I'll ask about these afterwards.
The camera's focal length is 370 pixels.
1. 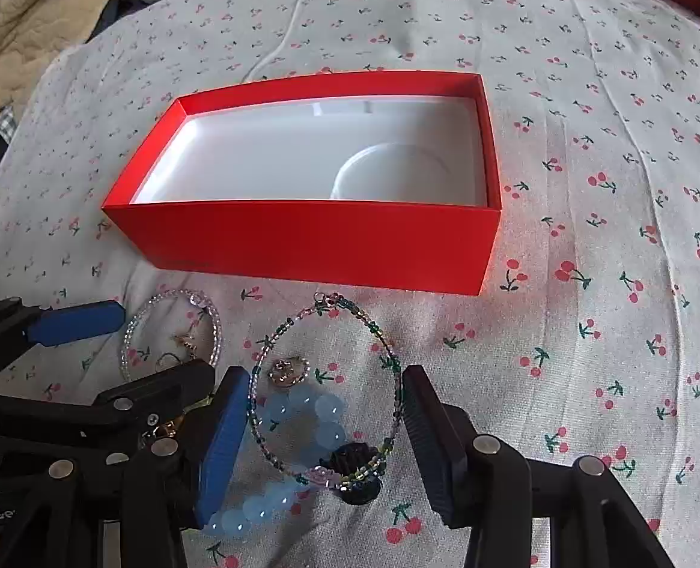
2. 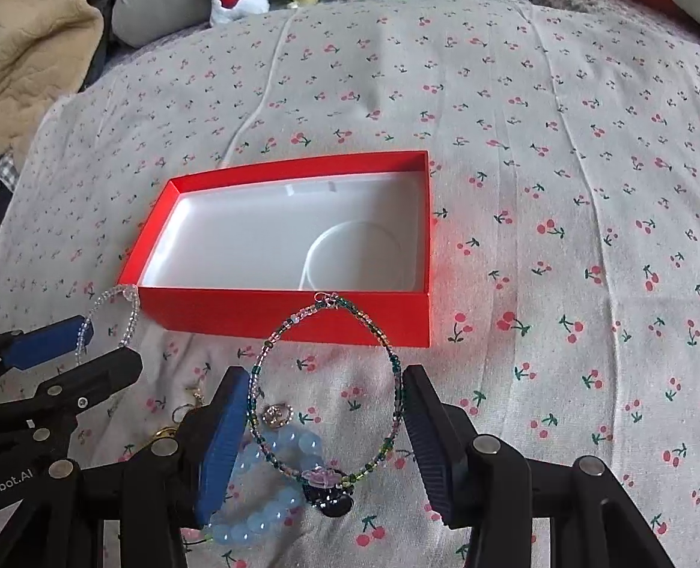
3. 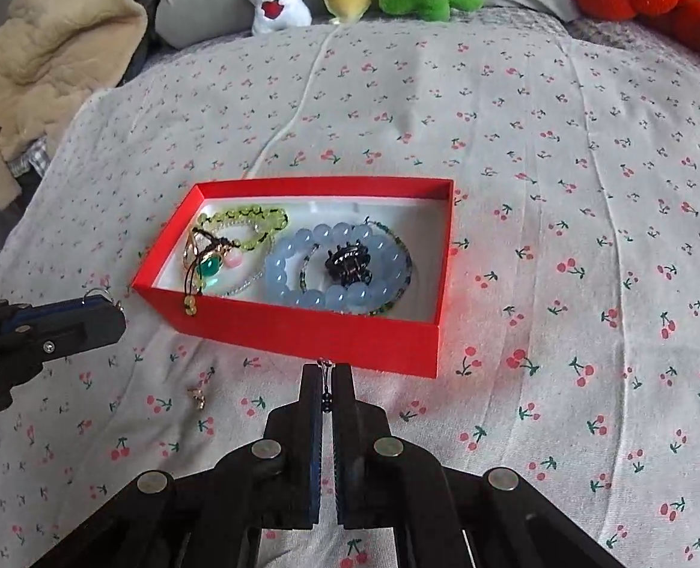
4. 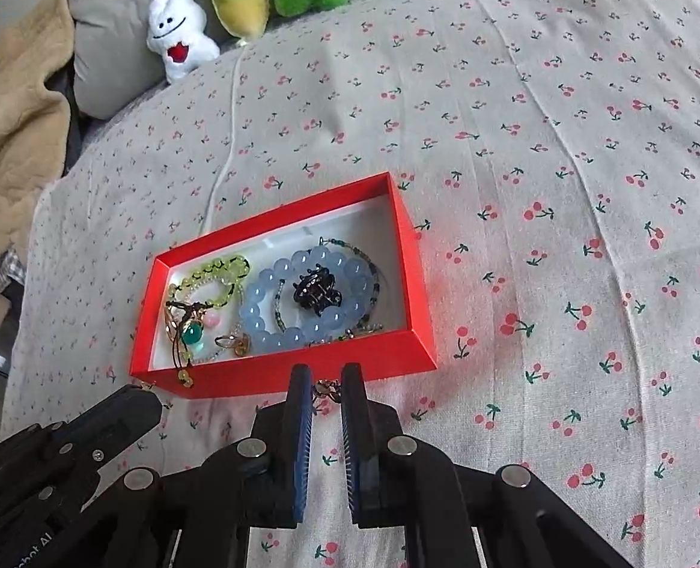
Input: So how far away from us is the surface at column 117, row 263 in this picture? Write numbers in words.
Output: Thirty-six centimetres
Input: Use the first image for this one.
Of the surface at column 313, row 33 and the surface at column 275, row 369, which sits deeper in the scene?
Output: The surface at column 313, row 33
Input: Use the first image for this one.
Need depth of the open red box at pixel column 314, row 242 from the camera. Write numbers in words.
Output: Fifteen centimetres
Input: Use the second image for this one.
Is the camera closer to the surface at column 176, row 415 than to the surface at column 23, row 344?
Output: No
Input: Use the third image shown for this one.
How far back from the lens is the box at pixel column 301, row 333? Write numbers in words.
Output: Eighteen centimetres
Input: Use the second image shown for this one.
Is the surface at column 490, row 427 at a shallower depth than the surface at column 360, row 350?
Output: Yes
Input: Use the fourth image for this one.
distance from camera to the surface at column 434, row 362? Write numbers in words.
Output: Eighteen centimetres
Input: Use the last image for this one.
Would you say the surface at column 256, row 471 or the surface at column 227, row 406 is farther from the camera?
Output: The surface at column 227, row 406
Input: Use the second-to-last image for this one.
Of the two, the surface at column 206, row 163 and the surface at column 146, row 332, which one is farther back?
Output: The surface at column 206, row 163
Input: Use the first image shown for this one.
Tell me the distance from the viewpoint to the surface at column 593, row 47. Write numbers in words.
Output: Twenty-four centimetres
